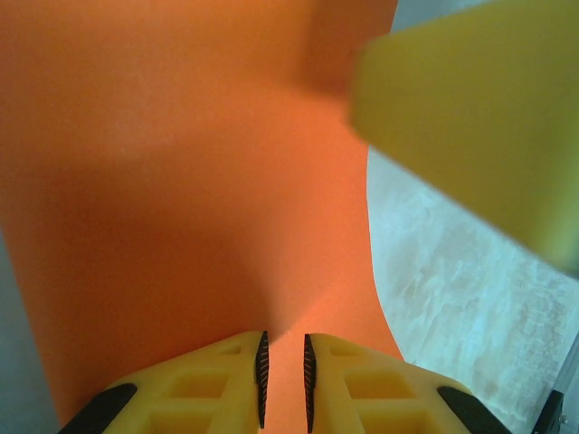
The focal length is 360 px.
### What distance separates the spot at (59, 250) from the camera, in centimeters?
6.2 cm

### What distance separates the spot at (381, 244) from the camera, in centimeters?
12.8 cm

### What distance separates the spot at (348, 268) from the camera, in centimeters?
11.7 cm

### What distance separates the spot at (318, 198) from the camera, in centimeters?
10.5 cm

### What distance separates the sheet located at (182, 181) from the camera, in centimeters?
7.6 cm

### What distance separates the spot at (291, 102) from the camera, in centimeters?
9.3 cm

